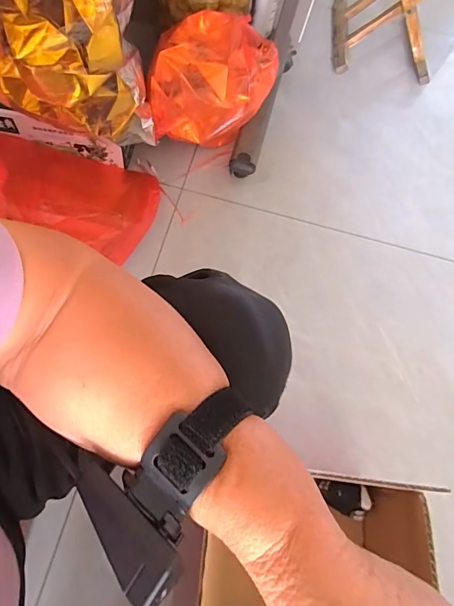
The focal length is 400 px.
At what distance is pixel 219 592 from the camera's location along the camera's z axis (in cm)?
65.6

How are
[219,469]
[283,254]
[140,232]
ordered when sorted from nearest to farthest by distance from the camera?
[219,469], [140,232], [283,254]

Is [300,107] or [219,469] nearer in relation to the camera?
[219,469]

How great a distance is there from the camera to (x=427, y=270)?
2.915 feet

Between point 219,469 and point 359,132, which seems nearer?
point 219,469

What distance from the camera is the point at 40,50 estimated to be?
0.511 metres

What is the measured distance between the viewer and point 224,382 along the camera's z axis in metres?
0.256

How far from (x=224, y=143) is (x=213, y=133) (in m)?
0.140

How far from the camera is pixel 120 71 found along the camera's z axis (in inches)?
24.19

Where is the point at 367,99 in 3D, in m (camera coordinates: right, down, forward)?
(0.386, -0.572, 1.057)

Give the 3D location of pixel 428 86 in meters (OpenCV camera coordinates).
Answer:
(0.548, -0.604, 1.058)

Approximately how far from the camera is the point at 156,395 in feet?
0.756

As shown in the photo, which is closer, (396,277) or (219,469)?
(219,469)

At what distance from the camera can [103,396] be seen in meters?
0.234

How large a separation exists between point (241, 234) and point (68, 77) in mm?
453

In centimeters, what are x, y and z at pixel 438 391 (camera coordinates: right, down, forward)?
(38.0, 14.8, 80.3)

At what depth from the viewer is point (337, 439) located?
718mm

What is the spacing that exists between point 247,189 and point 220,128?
0.158 m

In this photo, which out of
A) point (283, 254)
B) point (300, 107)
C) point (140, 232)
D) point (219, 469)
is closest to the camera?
point (219, 469)

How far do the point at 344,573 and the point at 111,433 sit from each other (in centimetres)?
12.9

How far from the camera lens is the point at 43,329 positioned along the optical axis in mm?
243

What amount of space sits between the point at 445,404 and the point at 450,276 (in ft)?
0.874

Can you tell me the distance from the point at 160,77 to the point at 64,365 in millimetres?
645
